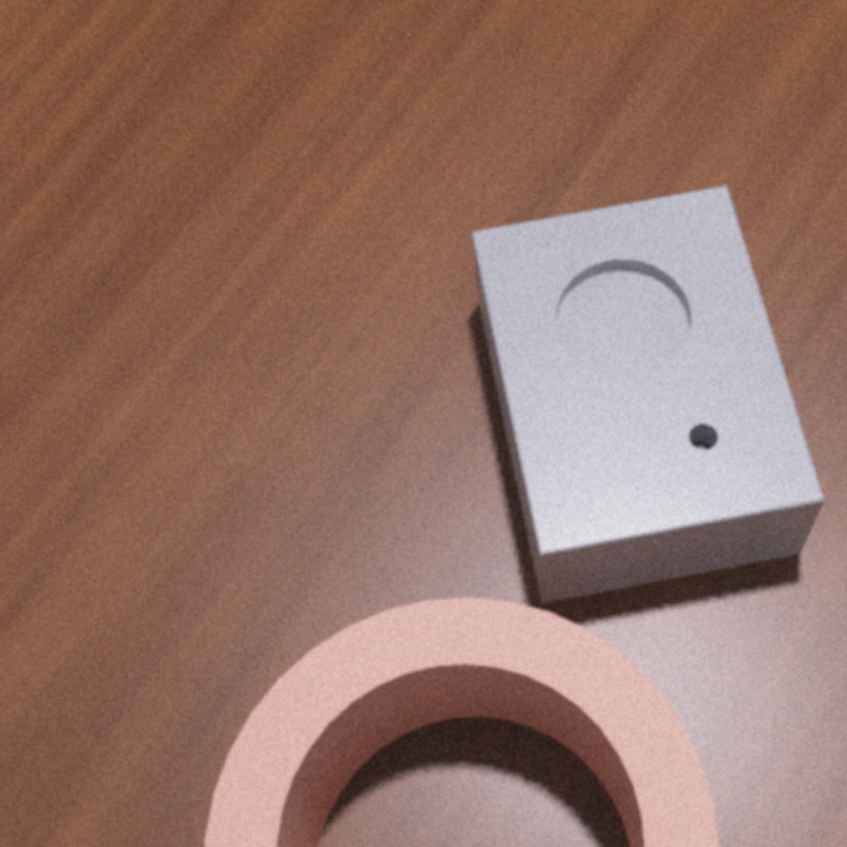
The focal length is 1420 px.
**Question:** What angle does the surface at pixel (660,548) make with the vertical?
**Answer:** 0°

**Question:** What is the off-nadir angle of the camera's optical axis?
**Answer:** 26°

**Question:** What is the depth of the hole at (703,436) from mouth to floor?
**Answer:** 1.0 cm

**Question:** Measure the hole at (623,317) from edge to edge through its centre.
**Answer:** 3.4 cm

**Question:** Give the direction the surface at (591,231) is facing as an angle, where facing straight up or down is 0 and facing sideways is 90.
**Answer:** 0°

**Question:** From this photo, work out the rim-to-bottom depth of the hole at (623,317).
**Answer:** 0.5 cm

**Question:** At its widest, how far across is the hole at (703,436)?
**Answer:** 0.7 cm

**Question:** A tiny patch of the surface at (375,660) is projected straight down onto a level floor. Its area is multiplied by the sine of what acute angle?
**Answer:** 90°

